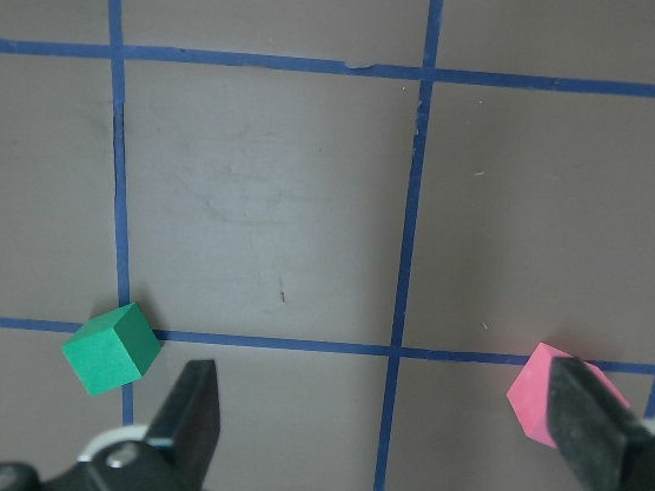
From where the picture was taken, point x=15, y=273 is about 47.9 cm away.
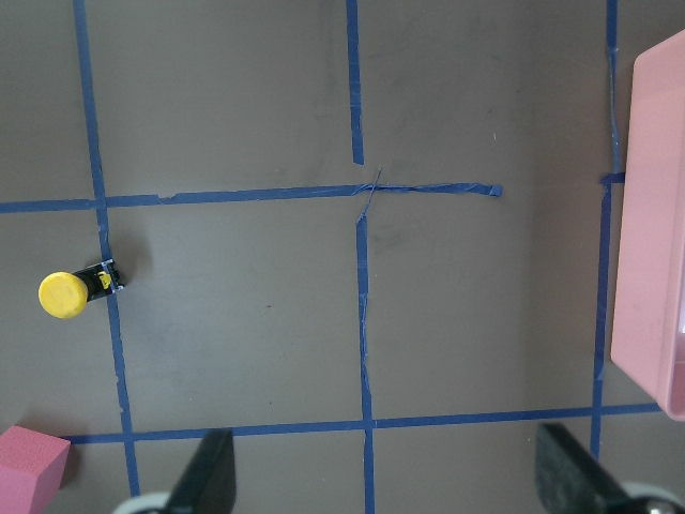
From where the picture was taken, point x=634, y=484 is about 52.0 cm away.
